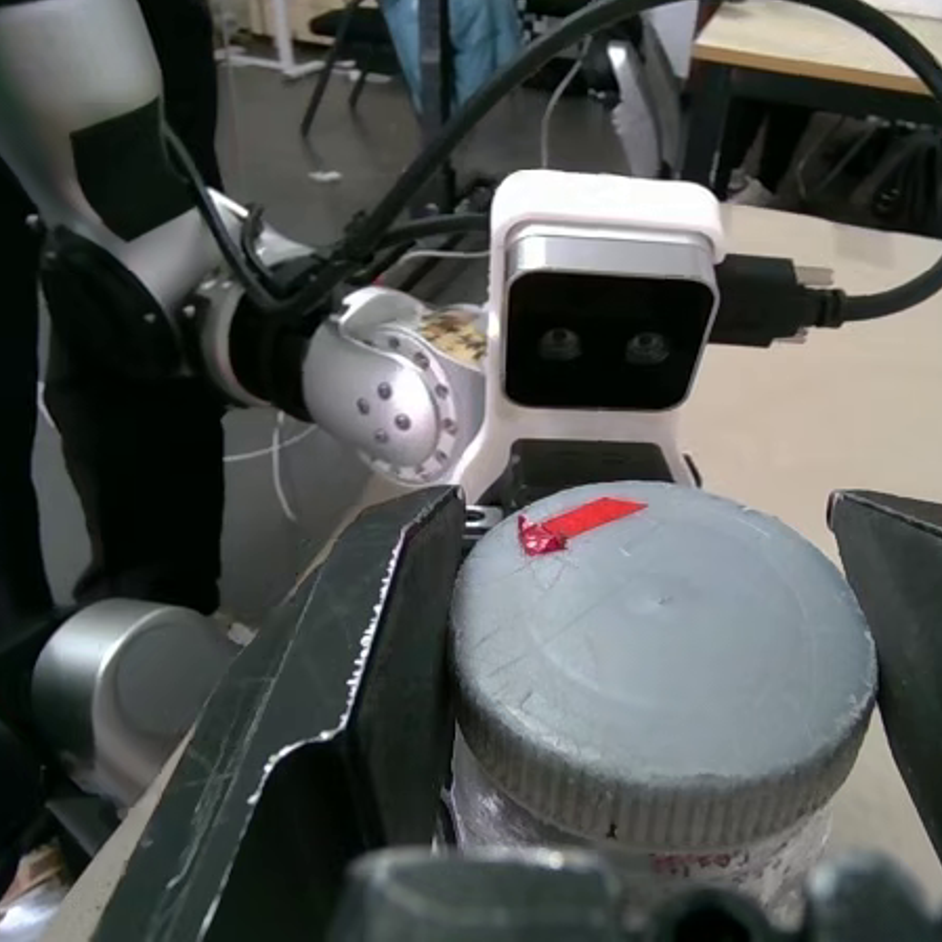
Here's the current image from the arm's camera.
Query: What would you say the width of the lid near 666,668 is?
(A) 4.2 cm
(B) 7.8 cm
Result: A
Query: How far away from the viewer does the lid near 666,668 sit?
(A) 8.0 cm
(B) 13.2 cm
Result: A
